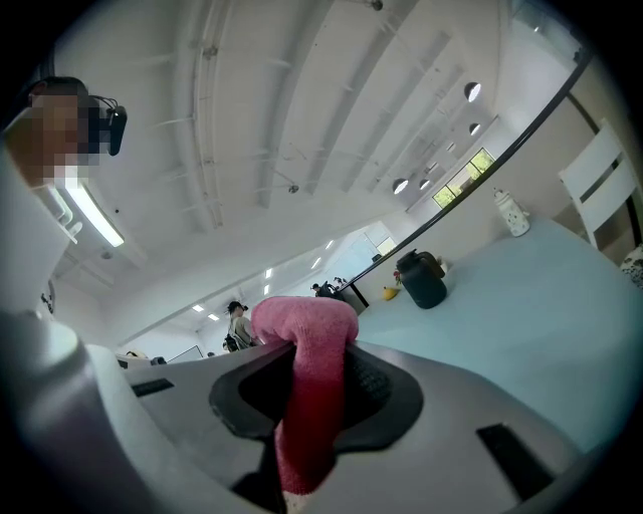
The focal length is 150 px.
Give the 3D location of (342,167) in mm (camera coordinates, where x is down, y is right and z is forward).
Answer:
(-2738, 621, 3925)

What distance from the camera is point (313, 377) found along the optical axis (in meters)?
0.069

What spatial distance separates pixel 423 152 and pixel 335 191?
3.677 metres

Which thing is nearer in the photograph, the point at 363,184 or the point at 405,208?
the point at 363,184

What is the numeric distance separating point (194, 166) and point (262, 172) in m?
1.381

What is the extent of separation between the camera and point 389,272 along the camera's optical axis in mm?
986

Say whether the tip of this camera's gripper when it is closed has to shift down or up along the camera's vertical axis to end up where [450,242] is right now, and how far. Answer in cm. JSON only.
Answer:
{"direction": "up", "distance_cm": 15.3}

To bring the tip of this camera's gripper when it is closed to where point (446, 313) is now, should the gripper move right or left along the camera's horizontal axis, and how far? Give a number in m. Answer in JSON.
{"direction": "right", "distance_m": 0.406}

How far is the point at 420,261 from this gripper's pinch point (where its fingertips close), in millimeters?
536

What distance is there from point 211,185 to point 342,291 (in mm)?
2479

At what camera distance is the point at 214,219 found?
249.7 centimetres

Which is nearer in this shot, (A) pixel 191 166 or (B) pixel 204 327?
(A) pixel 191 166

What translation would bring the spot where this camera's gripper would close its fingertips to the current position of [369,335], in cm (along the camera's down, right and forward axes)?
(30.3, 24.2, 56.5)

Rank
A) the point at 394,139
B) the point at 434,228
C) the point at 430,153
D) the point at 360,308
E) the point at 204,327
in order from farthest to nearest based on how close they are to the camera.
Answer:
the point at 204,327
the point at 430,153
the point at 394,139
the point at 360,308
the point at 434,228

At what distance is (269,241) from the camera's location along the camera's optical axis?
3.140m

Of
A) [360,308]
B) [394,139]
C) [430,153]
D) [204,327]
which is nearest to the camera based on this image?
[360,308]

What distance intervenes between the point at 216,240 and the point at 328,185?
338.6 centimetres

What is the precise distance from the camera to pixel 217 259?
2.571 metres

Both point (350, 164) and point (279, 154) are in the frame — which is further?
point (350, 164)

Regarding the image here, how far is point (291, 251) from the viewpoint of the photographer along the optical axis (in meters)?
3.264

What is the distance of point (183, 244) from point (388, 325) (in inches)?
137.96

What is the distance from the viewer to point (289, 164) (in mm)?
2934

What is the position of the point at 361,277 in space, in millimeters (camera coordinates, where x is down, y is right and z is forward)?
(128, 334, 1217)

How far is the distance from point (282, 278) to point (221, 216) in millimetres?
3880

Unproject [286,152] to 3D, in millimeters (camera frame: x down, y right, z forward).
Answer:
(-2219, -678, 2625)

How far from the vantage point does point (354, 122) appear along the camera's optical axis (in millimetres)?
2727

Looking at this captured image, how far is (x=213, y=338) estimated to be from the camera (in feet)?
16.796
